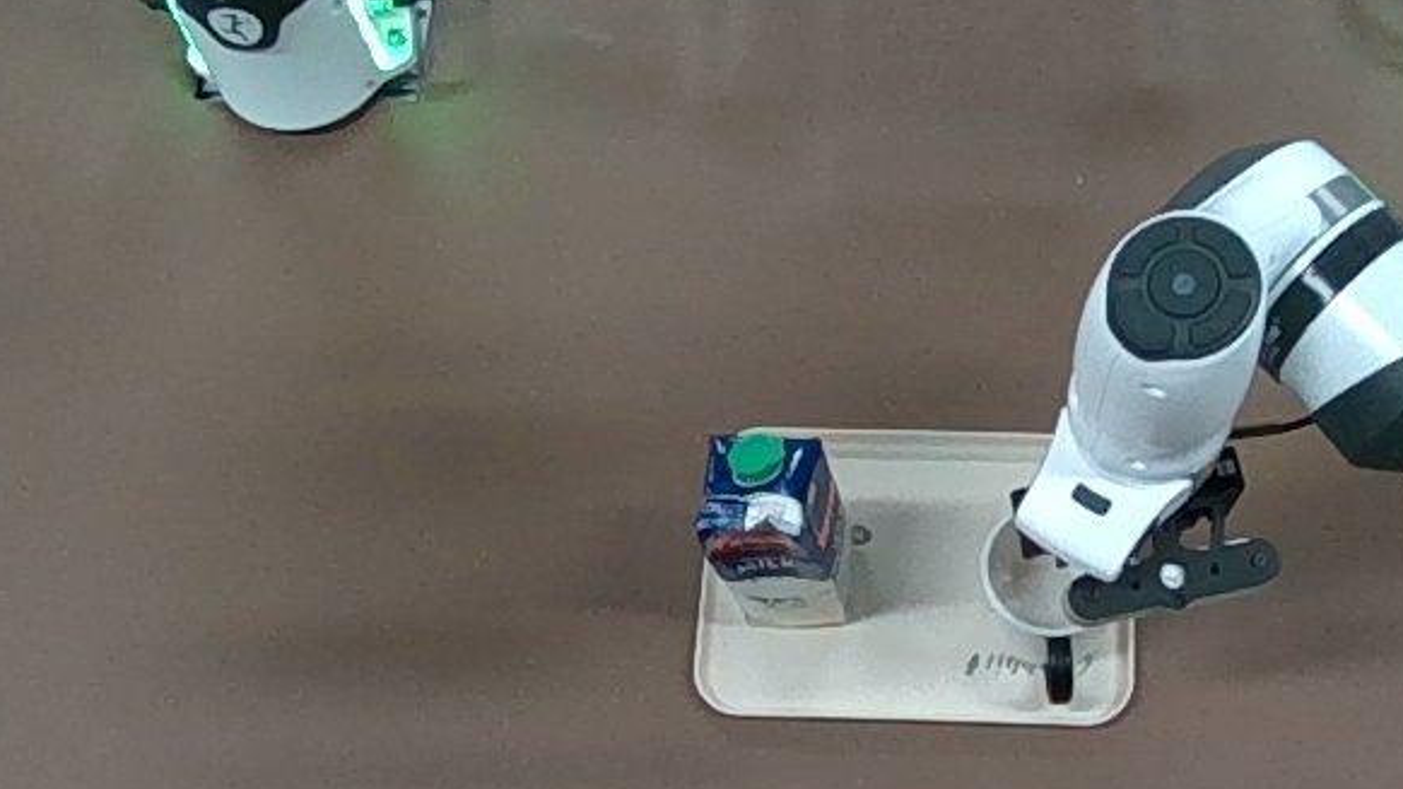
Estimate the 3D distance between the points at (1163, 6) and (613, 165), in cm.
46.7
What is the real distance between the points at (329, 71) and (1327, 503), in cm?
83.7
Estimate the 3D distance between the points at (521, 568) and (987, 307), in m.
0.40
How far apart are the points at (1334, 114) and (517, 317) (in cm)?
66.5
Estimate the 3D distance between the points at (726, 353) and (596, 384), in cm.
10.1
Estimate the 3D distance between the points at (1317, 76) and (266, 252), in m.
0.85
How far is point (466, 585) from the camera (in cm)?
114.9
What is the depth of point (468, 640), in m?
1.13
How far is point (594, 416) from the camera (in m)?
1.19
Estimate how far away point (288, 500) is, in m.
1.17
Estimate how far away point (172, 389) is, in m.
1.21
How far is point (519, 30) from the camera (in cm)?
131.5
